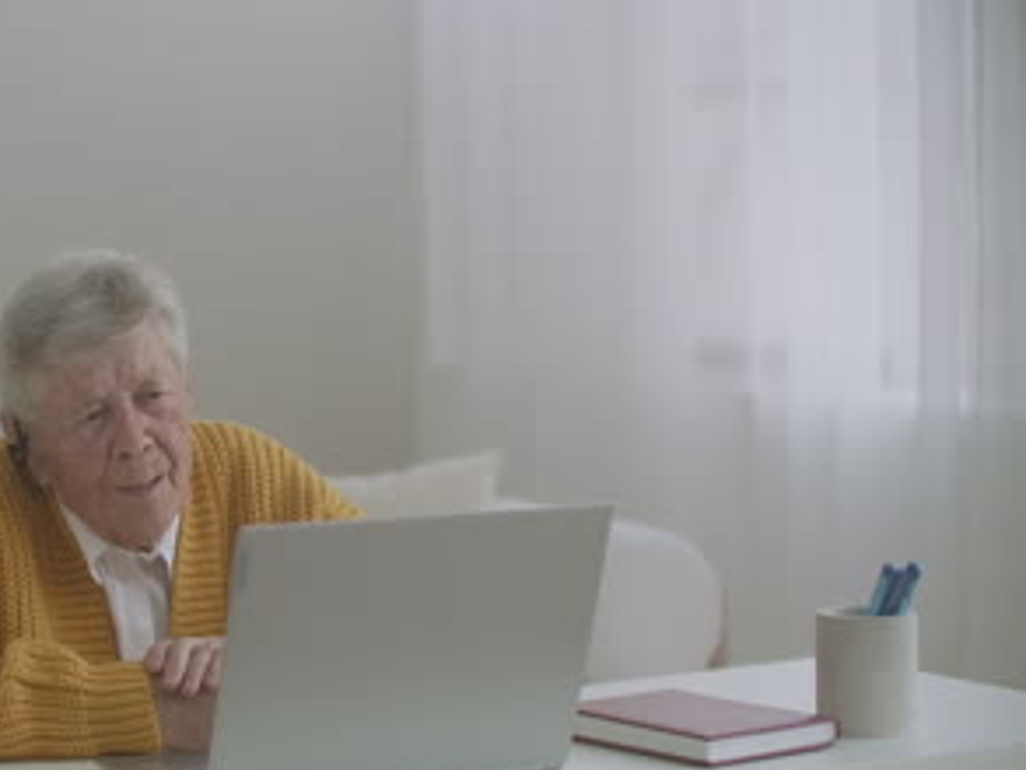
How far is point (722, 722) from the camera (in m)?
3.04
